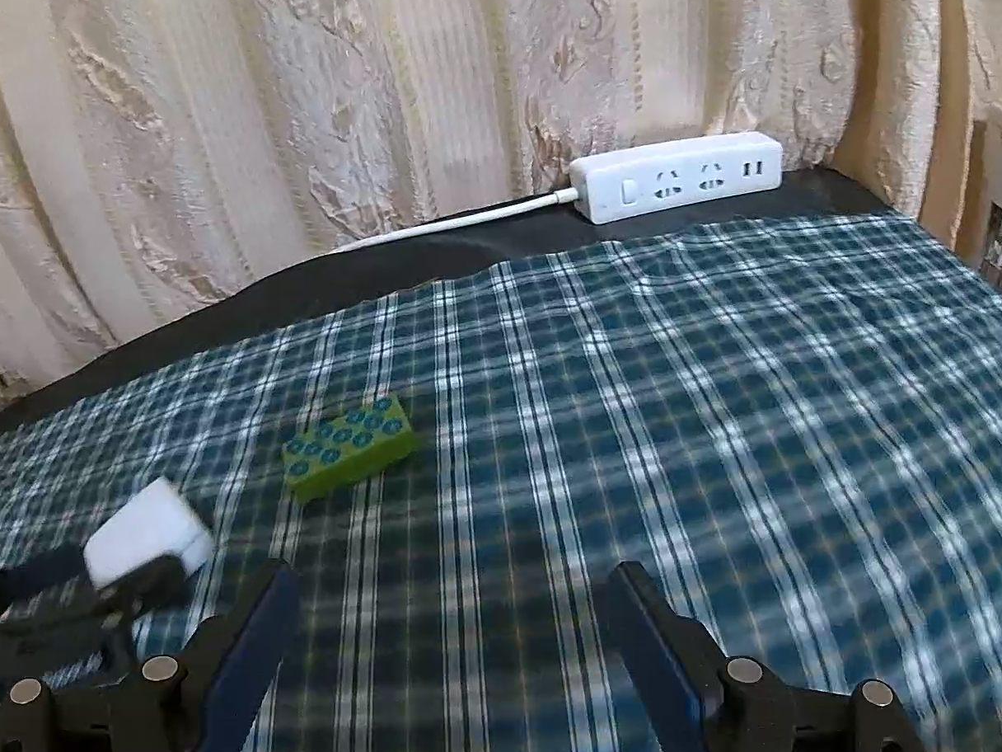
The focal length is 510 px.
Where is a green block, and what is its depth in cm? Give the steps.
Position in the image: (354, 446)
Opposite edges: (285, 475), (409, 422)
Apparent size = √((409 − 285)² + (475 − 422)²) = 135 px
Real size ≈ 6.0 cm
Distance from the camera = focal length × real size / apparent size = 510 × 6.0 / 135 = 22.7 cm
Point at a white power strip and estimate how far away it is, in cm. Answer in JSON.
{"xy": [647, 178], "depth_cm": 31.3}
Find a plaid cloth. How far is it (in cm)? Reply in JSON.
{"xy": [849, 461], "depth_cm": 15.7}
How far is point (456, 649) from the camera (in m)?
0.158
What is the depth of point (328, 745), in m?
0.143
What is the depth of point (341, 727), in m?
0.147
